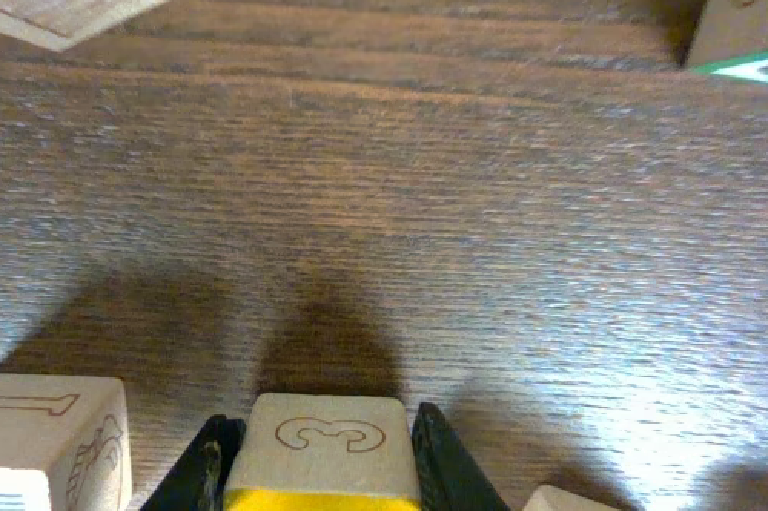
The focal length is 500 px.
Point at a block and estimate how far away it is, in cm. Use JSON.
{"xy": [323, 473], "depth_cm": 7.5}
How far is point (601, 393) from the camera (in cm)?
10.2
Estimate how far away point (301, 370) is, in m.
0.103
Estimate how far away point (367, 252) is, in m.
0.096
